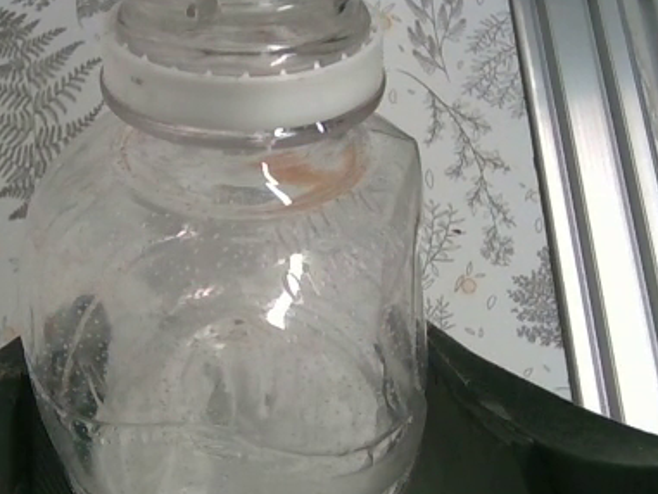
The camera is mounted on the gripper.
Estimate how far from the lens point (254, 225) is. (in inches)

About 3.0 inches.

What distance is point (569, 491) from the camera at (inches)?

Point (569, 491) sits about 2.8 inches away.

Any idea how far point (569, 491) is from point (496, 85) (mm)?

My estimate is 368 millimetres.

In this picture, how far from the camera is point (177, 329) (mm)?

Approximately 77 millimetres.

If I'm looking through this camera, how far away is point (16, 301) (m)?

Close to 0.382 metres.

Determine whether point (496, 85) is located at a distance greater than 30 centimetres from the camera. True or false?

True.

